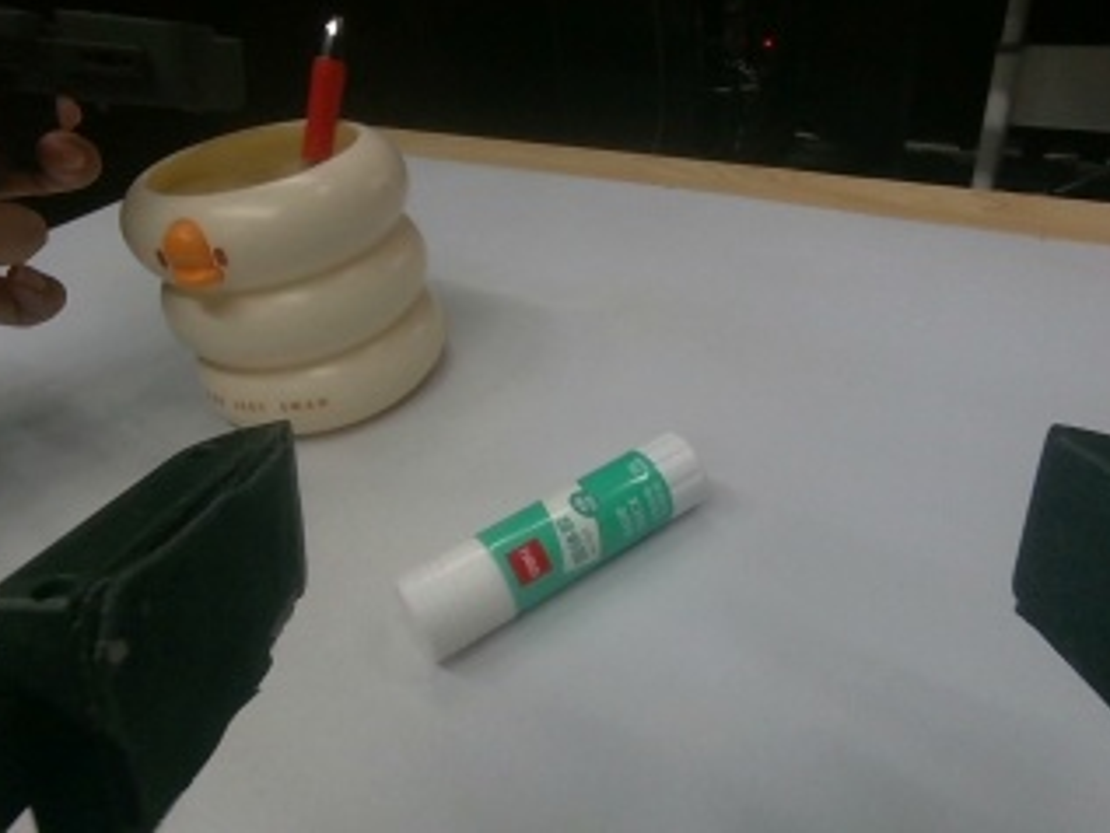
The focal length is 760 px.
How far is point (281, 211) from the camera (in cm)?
24.7
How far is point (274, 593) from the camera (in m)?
0.079
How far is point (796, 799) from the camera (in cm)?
17.0
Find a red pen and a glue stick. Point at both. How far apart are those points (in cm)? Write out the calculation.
Red pen: pixel (327, 82), depth ≈ 28.6 cm
Glue stick: pixel (569, 533), depth ≈ 21.5 cm
Difference in the image plane ≈ 18.3 cm
Depth difference = 28.6 - 21.5 = 7.1 cm
Straight-line distance = sqrt(difference in the image plane^2 + depth difference^2) = sqrt(18.3^2 + 7.1^2) = 19.6 cm
